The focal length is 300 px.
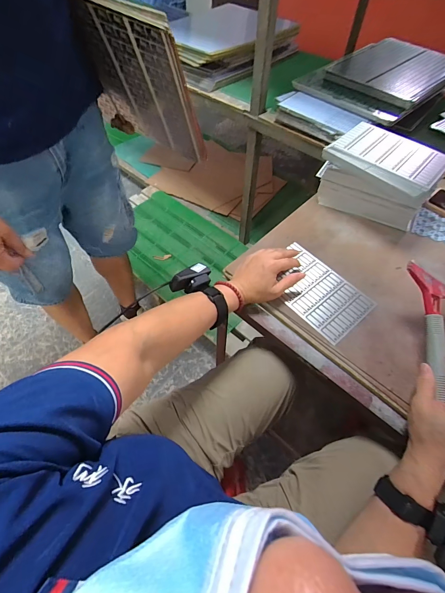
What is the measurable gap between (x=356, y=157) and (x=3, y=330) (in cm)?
150.8

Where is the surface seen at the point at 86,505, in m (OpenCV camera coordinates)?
(-0.082, 0.126, 0.183)

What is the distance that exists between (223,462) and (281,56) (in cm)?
161.9

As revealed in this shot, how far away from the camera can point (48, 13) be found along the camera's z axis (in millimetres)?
474

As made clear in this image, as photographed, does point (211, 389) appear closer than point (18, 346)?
Yes

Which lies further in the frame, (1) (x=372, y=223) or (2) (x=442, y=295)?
(1) (x=372, y=223)

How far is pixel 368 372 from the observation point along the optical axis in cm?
45.6

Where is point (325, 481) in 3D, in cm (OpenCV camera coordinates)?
(14.3, 25.8, 42.3)

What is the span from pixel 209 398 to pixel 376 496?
26.6 cm

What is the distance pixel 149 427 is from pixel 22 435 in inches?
13.22

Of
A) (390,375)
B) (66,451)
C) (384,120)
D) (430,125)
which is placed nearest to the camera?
(66,451)

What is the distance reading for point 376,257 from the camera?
0.588 meters

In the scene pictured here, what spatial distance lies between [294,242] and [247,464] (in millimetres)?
825

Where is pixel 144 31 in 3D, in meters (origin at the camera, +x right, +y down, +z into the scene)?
(-0.126, -0.430, 0.493)

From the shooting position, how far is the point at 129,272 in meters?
1.160

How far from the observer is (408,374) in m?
0.433

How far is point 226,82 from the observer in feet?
3.798

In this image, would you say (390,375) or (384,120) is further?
(384,120)

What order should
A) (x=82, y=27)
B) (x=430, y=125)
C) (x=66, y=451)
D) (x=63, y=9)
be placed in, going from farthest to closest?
(x=430, y=125)
(x=82, y=27)
(x=63, y=9)
(x=66, y=451)

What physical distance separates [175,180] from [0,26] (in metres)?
1.383

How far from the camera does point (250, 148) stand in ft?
3.726

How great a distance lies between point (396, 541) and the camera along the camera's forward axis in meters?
0.362

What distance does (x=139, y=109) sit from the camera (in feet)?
2.363
